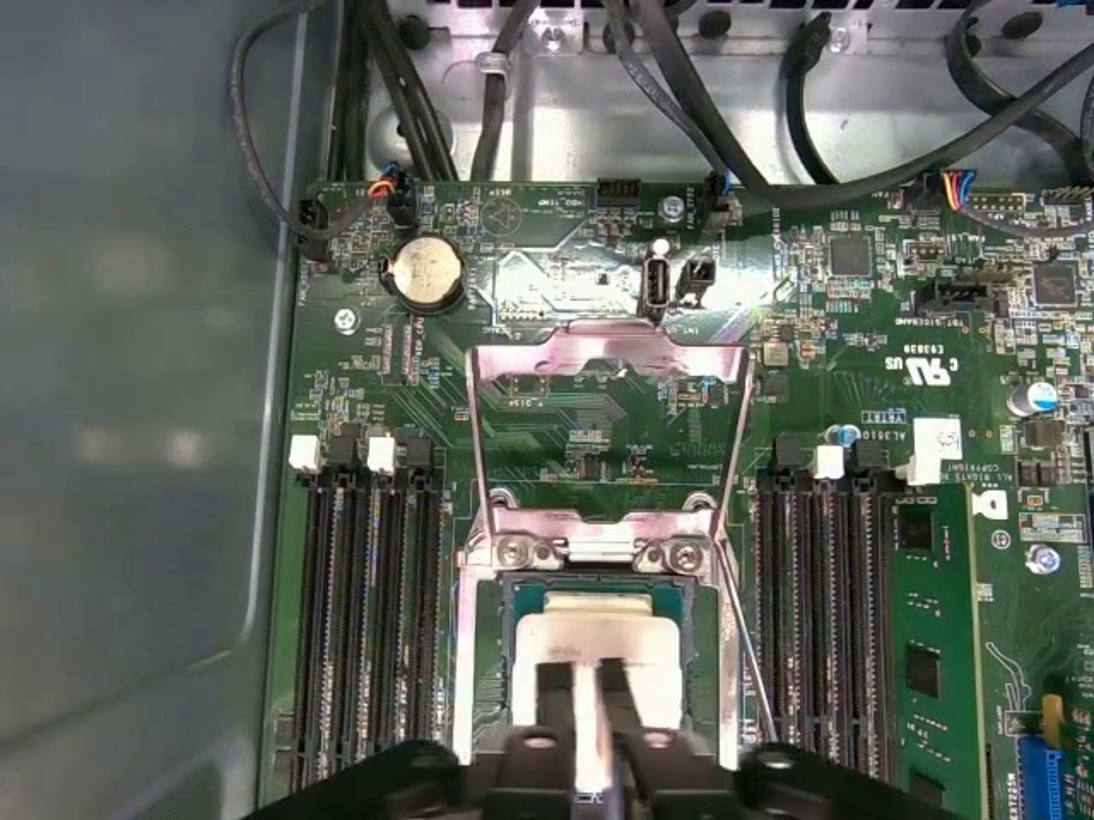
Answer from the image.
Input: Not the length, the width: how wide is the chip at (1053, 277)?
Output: 0.5 inches.
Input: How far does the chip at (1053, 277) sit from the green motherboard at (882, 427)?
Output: 2.7 inches.
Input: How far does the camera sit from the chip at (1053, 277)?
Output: 7.6 inches.
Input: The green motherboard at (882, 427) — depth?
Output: 7.5 inches.
